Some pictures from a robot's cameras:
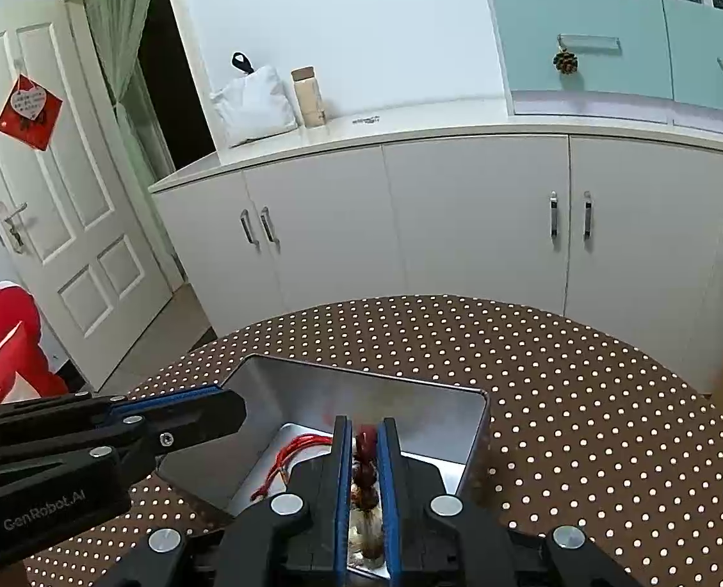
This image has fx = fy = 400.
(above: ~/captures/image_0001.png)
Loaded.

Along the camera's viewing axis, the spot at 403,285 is 94.9 cm out.
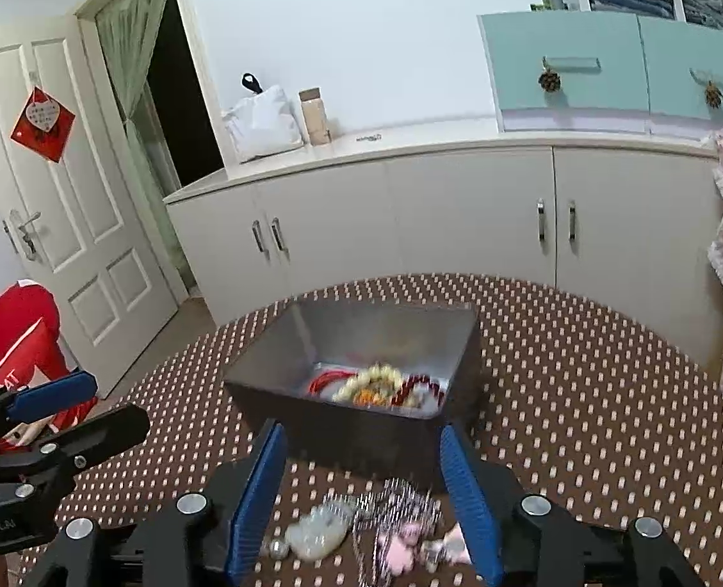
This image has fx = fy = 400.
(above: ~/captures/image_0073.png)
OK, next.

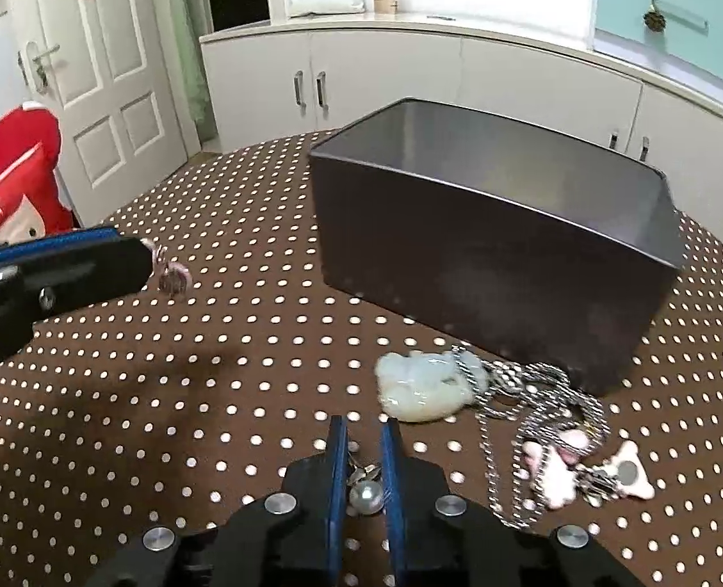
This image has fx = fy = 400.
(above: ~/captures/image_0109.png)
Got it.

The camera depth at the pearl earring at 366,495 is 11.3 cm.
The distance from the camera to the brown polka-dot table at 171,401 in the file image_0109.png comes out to 14.4 cm.
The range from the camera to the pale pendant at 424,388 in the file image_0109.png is 13.7 cm.
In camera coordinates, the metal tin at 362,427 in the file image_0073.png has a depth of 19.1 cm.
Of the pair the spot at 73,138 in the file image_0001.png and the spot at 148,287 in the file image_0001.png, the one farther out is the spot at 148,287 in the file image_0001.png.
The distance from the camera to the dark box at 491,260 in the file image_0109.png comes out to 12.9 cm.
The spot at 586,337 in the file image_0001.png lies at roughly 26.2 cm from the camera.
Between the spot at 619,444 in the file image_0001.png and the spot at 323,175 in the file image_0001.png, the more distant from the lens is the spot at 323,175 in the file image_0001.png.
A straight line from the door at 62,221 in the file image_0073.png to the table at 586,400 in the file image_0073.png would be 201.6 cm long.
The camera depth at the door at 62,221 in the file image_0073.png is 145.4 cm.
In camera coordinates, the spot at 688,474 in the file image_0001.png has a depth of 14.9 cm.
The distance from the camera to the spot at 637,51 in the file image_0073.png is 58.7 cm.
